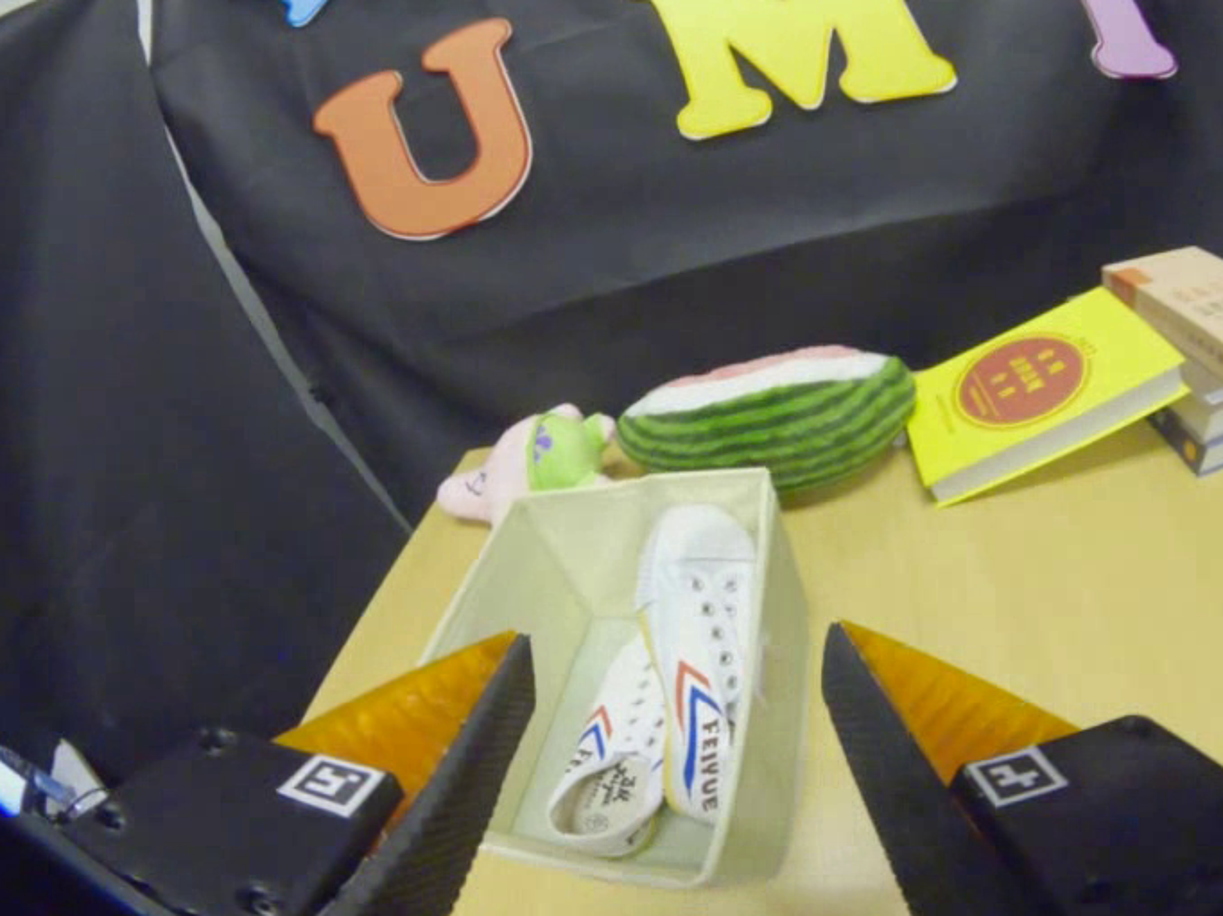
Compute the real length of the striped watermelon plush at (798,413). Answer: 29.2 cm
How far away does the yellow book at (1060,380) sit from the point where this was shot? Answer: 45.5 cm
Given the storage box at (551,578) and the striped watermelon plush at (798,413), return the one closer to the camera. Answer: The storage box
